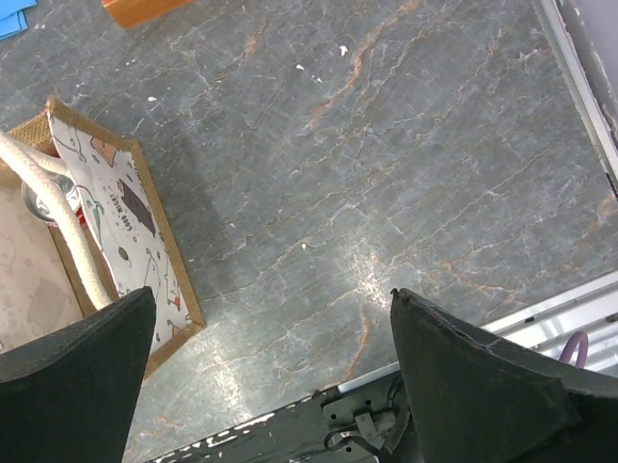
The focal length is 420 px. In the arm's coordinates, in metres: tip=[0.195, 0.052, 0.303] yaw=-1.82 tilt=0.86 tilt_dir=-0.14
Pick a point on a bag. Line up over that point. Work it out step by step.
Bag: at (12, 274)
Going straight down, the gripper lands at: (305, 262)
Offset right in the picture: about -0.267 m
Offset up in the picture: about -0.008 m
Picture right, in the arm's axes = (cos(yaw), sin(yaw)) = (cos(-1.82), sin(-1.82)) = (-0.247, -0.969)
Picture up, in the arm's axes = (-sin(yaw), cos(yaw)) = (0.969, -0.247)
Move = offset right * picture right + offset up * picture up = -0.267 * (-0.247, -0.969) + (-0.008) * (0.969, -0.247) = (0.058, 0.261) m
Target = tip + move = (0.195, 0.052) + (0.058, 0.261) = (0.253, 0.313) m
Distance to move = sqrt(0.058^2 + 0.261^2) = 0.267 m
Already lined up (within 0.02 m)? 0.267 >= 0.02, so no
